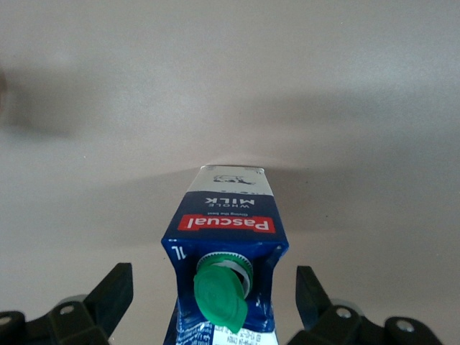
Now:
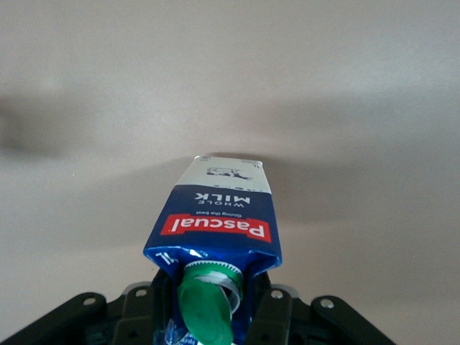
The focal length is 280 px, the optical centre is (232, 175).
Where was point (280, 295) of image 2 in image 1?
on the gripper
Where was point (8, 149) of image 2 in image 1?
[15, 127]
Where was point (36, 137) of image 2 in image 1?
[45, 115]
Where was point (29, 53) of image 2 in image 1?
[41, 23]
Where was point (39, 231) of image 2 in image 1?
[47, 214]
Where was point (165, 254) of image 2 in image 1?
moved
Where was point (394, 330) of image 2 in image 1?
hidden
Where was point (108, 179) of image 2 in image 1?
[121, 162]
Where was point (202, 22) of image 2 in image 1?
out of view
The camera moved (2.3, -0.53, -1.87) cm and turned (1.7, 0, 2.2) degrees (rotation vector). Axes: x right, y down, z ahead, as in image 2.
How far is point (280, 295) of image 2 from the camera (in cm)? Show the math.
In image 1: it moves with the camera, so can't triangulate
Estimated depth ≈ 11.6 cm
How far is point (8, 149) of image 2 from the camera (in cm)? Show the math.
In image 1: (15, 127)
Lens distortion: small
With the camera's turn undone = (15, 127) rotated by (-1.7, 0, -2.2) degrees = (14, 144)
Disparity in x = 14 - 8 = 6 px, too small to triangulate
Estimated depth ≈ 34.6 cm
